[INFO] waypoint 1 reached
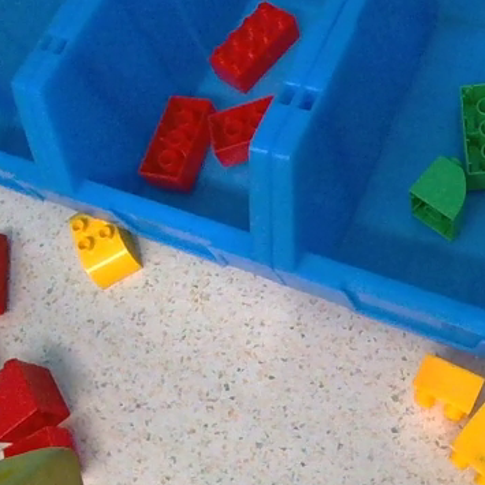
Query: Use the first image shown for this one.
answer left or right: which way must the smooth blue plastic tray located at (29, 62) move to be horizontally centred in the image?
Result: right
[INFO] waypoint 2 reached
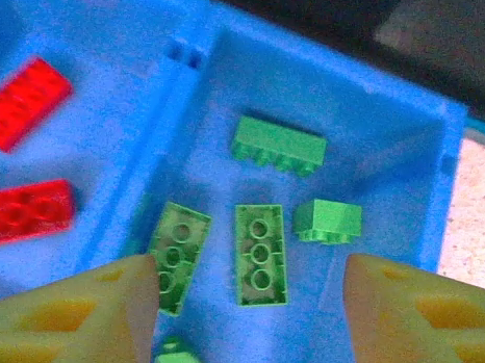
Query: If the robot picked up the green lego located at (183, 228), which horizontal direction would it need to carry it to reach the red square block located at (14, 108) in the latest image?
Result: left
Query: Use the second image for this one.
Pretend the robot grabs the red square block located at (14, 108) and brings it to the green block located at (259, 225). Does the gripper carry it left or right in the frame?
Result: right
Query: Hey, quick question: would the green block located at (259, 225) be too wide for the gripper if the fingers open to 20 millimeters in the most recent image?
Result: yes
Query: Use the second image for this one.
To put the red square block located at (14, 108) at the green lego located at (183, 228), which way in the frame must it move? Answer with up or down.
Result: down
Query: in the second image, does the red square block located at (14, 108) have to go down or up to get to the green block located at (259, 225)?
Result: down
